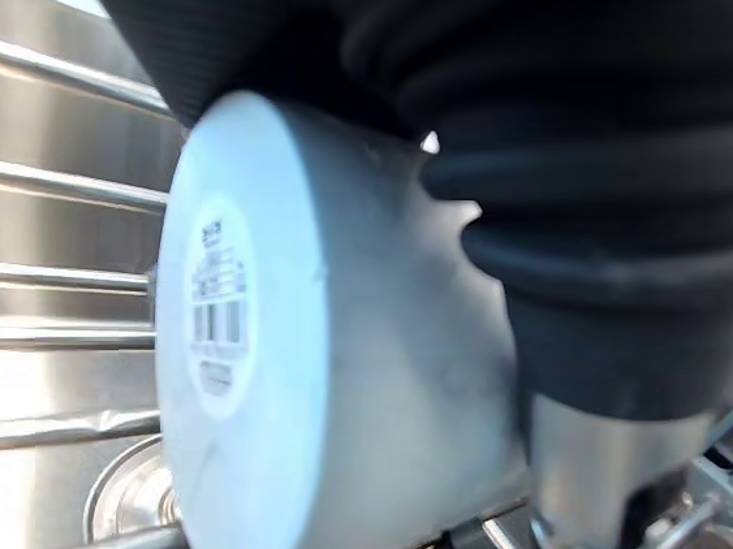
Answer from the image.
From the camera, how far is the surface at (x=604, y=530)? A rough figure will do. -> 0.07 meters
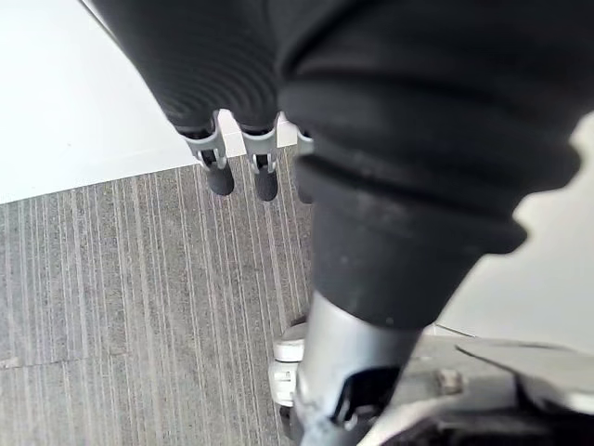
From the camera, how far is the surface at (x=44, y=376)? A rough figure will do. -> 0.60 meters
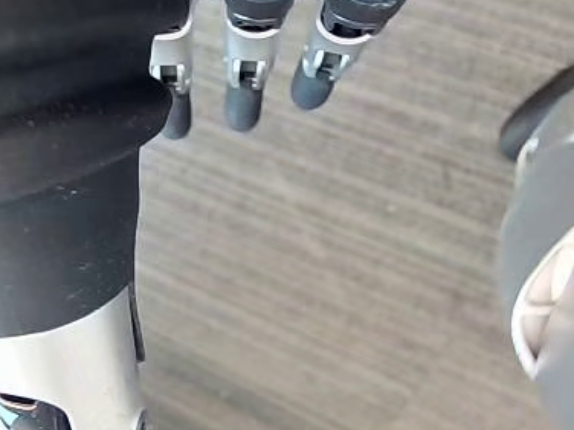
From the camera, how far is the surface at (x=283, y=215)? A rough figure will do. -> 0.70 meters
